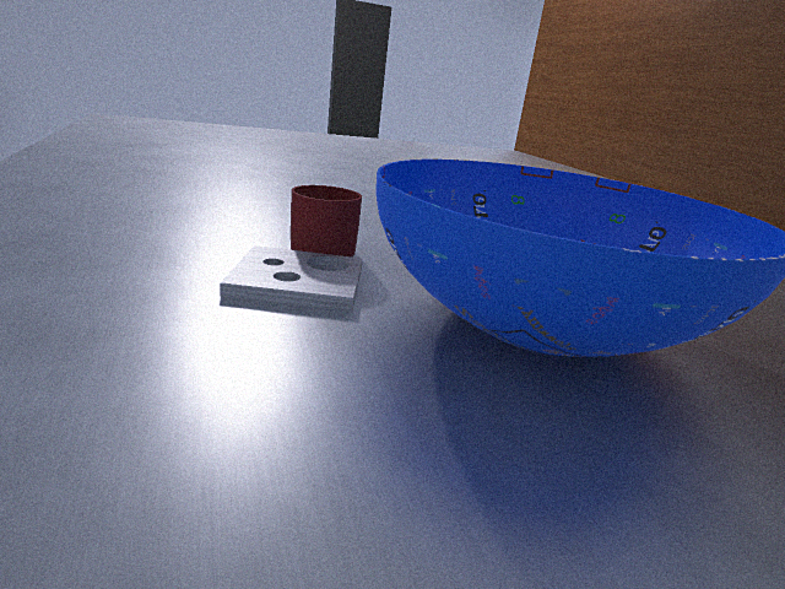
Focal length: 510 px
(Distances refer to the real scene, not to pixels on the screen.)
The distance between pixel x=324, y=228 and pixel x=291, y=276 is 6.2cm.
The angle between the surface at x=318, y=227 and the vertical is 1 deg.
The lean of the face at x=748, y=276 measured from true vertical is 4 deg.
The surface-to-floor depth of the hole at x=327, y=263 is 0.7cm.
